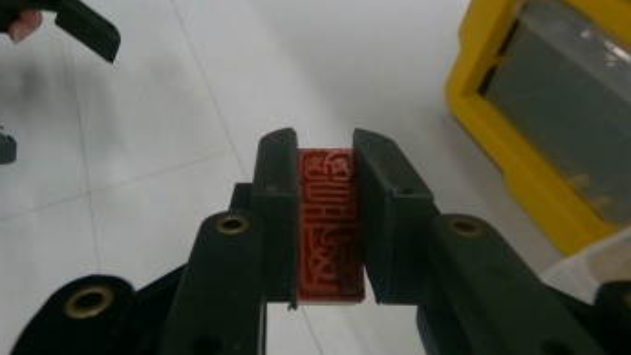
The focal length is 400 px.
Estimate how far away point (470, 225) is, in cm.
7.1
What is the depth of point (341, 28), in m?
0.353
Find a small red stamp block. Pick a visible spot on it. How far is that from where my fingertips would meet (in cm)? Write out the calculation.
Where the fingertips would meet: at (319, 167), depth ≈ 11.2 cm
Small red stamp block: at (330, 247), depth ≈ 8.9 cm
Ahead = object depth - fingertip depth = 8.9 - 11.2 = -2.3 cm
Right of the fingertips ≈ 0.1 cm
Down from the fingertips ≈ 1.7 cm
Straight-line distance = √(ahead² + right² + down²) = √((-2.3)² + 0.1² + 1.7²) = 2.9 cm
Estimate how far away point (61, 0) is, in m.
0.227
